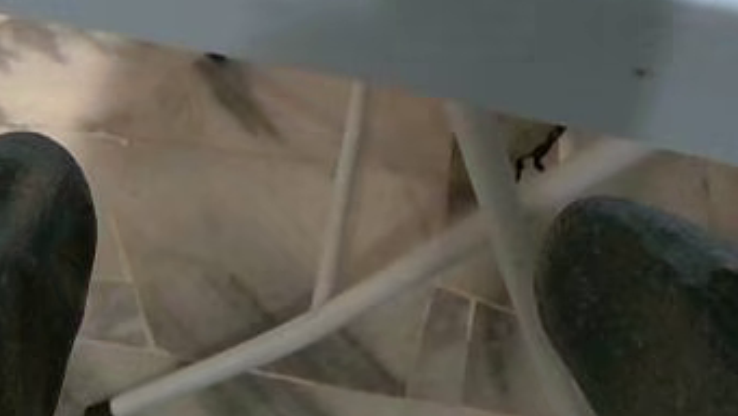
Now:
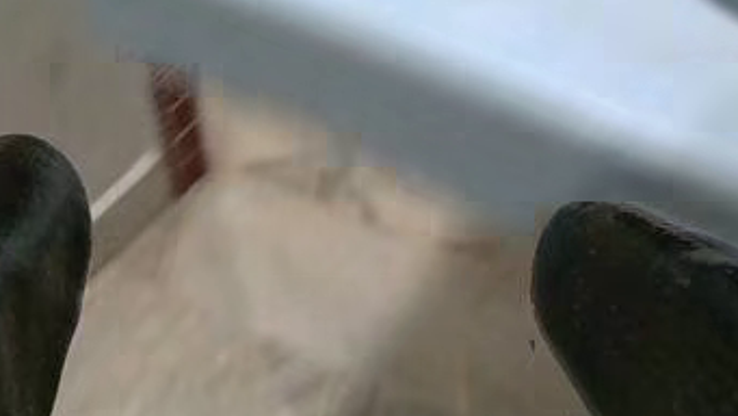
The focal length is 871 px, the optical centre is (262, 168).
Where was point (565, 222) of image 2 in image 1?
on the gripper
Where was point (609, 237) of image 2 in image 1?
on the gripper
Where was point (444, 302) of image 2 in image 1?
[90, 181]
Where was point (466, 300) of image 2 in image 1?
[110, 173]
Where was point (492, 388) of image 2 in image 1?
[150, 248]
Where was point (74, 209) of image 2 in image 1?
on the gripper
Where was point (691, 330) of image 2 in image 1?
on the gripper
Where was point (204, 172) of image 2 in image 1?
out of view
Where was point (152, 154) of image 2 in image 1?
out of view
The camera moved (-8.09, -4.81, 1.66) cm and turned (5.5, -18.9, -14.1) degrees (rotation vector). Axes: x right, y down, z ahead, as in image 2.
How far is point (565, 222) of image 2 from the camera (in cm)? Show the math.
Same point in image 1: it moves with the camera, so can't triangulate
Depth by eye: about 10.2 cm
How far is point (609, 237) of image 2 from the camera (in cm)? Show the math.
Same point in image 1: it moves with the camera, so can't triangulate
Depth by eye: about 9.2 cm
